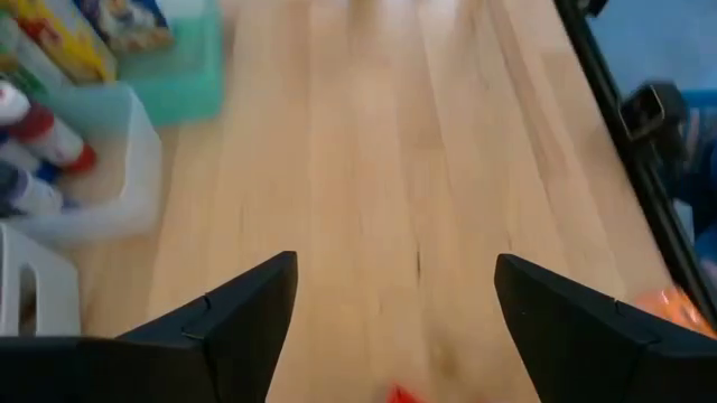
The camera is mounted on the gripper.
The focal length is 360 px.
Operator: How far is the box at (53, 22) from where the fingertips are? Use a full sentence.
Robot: The separation between the fingertips and the box at (53, 22) measures 41.5cm.
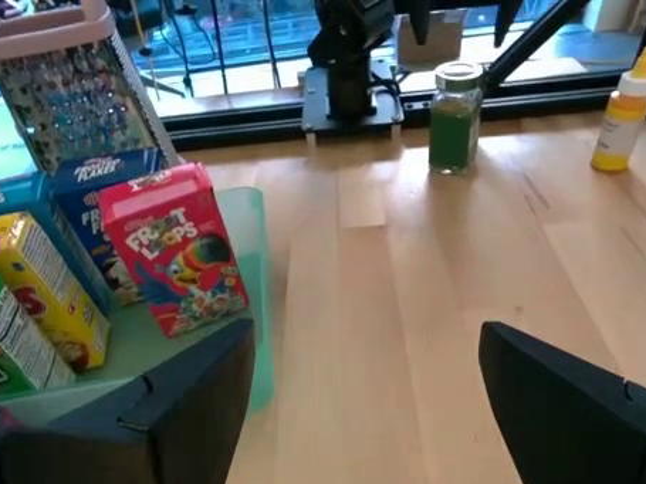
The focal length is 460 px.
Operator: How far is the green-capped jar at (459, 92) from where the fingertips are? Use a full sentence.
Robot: The separation between the fingertips and the green-capped jar at (459, 92) measures 40.5cm.
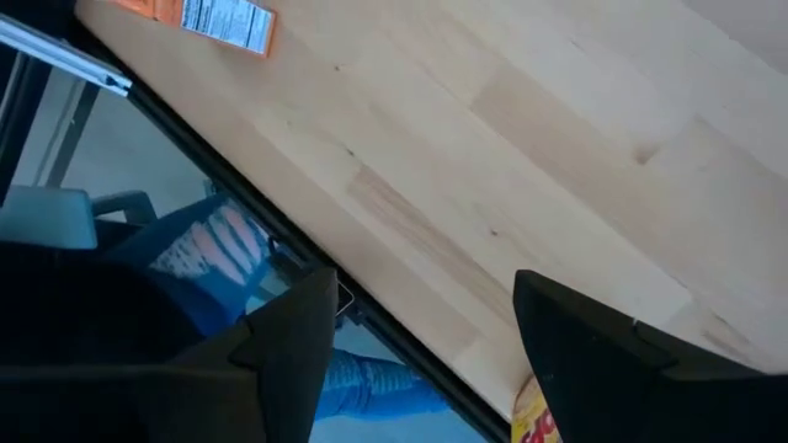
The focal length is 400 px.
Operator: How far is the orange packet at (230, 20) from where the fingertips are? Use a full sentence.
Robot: The separation between the fingertips and the orange packet at (230, 20) measures 30.4cm.
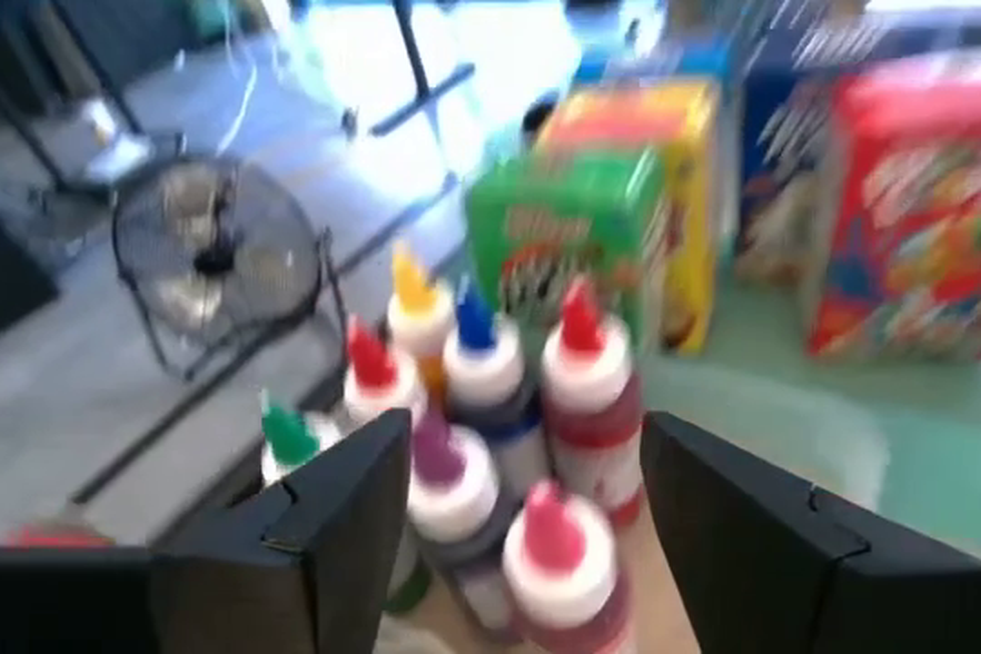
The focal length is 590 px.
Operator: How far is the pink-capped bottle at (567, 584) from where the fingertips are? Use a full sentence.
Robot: The separation between the fingertips and the pink-capped bottle at (567, 584) measures 5.1cm.
